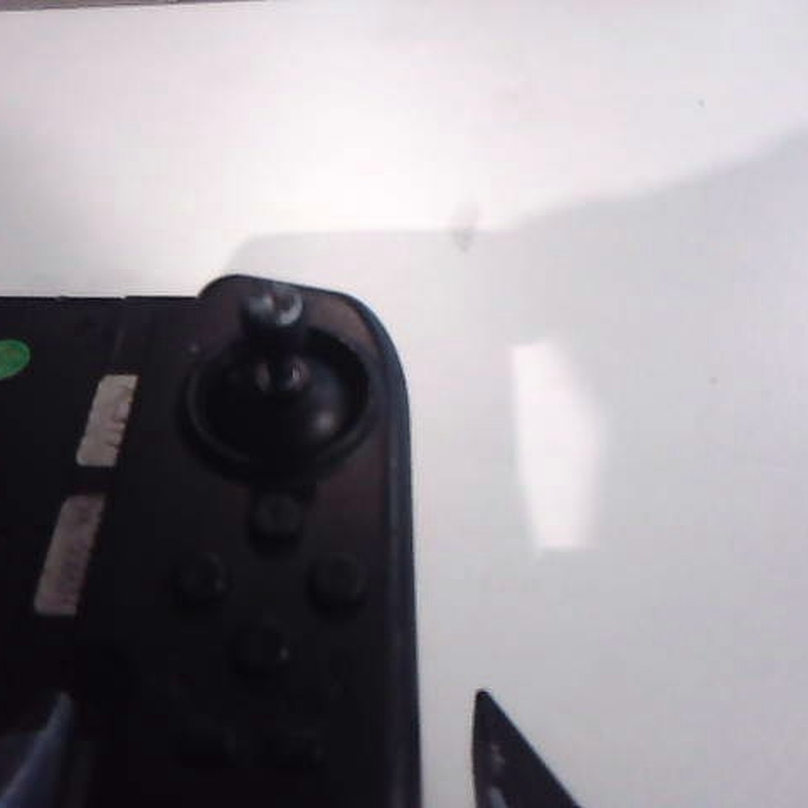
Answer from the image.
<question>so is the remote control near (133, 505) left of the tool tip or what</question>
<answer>Yes</answer>
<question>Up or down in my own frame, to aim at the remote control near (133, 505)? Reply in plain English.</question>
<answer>In the picture, up.</answer>
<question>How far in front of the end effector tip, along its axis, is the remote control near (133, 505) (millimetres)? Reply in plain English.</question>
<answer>Approximately 19 millimeters.</answer>
